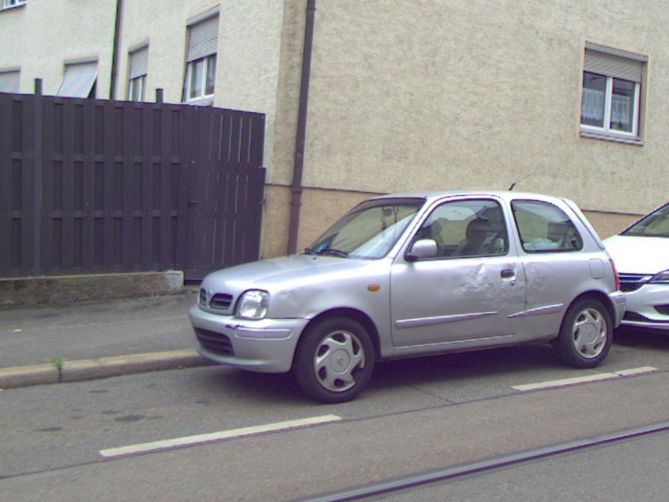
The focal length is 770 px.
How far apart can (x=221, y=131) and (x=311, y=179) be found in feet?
4.18

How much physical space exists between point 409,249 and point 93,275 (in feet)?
13.3

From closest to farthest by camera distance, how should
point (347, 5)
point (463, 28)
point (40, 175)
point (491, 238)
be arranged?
point (491, 238), point (40, 175), point (347, 5), point (463, 28)

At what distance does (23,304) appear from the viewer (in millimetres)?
7647

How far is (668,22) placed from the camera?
40.9 ft

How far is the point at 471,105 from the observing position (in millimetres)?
10559

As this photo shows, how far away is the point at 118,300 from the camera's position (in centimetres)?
790

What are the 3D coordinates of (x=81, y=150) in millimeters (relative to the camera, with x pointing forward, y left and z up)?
(8103, 2662, 1022)

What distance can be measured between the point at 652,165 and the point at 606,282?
276 inches

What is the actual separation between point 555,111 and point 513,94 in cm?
85

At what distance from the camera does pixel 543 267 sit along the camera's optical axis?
6123 mm

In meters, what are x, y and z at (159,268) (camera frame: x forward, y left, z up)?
(8.61, 1.93, -0.18)

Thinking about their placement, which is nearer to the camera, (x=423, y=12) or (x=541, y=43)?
(x=423, y=12)

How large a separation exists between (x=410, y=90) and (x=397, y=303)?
5215 mm

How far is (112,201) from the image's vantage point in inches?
328

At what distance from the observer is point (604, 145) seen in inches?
470

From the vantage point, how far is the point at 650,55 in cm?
1232

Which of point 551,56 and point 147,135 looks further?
point 551,56

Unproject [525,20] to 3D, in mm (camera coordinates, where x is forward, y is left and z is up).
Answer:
(10897, -2772, 3210)

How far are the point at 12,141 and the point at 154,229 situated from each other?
1.74 meters

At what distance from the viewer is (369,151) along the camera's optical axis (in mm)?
9788

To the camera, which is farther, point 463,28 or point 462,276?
point 463,28

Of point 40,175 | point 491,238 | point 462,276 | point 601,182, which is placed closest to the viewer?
point 462,276
